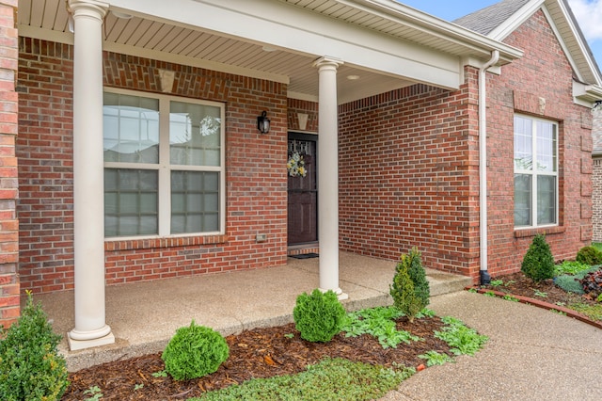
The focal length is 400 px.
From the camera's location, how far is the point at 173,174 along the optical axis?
5086 mm

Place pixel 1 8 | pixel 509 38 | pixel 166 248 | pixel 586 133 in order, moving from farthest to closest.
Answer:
pixel 586 133, pixel 509 38, pixel 166 248, pixel 1 8

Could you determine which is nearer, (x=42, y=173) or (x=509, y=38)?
(x=42, y=173)

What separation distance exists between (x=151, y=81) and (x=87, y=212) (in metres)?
2.50

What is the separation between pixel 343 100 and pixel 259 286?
155 inches

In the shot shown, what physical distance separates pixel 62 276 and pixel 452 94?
5.32 meters

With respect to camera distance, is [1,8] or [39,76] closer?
[1,8]

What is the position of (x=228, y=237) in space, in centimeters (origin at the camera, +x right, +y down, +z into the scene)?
(-100, 51, 540)

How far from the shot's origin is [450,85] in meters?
5.26

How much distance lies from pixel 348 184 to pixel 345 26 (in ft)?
10.9

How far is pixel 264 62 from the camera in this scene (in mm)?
5238

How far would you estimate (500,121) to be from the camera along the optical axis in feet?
18.6

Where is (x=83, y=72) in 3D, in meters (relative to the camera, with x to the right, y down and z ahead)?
(-1.56, -0.92, 2.84)

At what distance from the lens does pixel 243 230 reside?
5.54 meters

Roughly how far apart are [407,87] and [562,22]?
120 inches

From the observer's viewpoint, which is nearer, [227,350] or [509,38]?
[227,350]

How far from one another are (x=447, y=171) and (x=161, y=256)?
3.96 meters

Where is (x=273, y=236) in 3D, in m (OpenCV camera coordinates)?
(-0.41, 0.53, 5.83)

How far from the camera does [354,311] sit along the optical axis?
4047 mm

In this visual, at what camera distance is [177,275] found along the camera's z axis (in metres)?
5.02

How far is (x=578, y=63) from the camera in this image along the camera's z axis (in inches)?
277

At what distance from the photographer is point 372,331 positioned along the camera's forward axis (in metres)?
3.53

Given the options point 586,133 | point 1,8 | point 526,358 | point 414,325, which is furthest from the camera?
point 586,133
